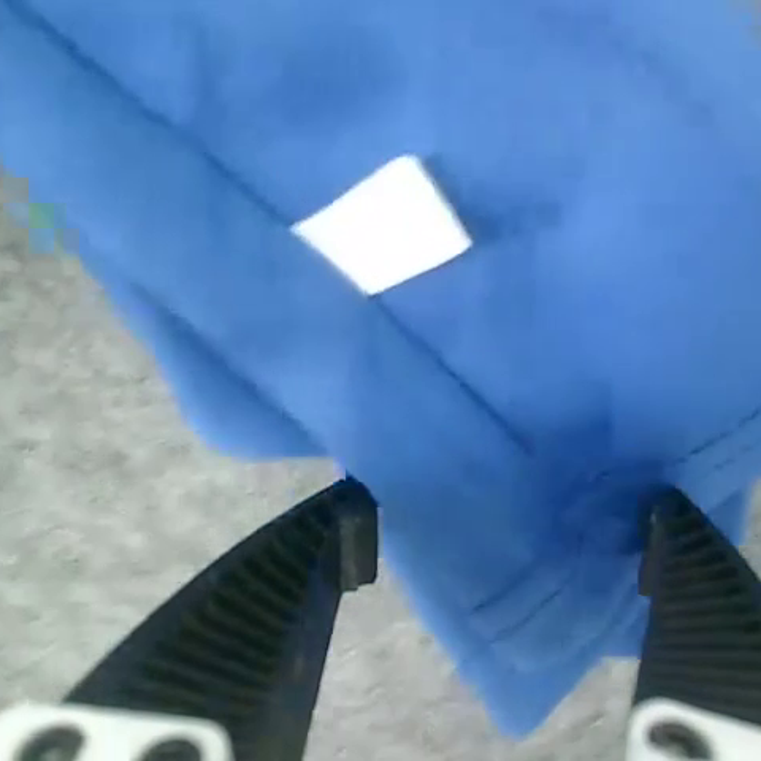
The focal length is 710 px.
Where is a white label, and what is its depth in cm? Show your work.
Position in the image: (382, 227)
Endpoints: (336, 267), (444, 195)
Size in pixels = sqrt((444 - 336)**2 + (267 - 195)**2) = 130 px
Physical size ~ 2.5 cm
Depth = focal length * physical size / size in pixels = 710 * 2.5 / 130 = 13.7 cm
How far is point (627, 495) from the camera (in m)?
0.15
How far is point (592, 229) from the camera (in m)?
0.13
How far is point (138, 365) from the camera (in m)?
0.15
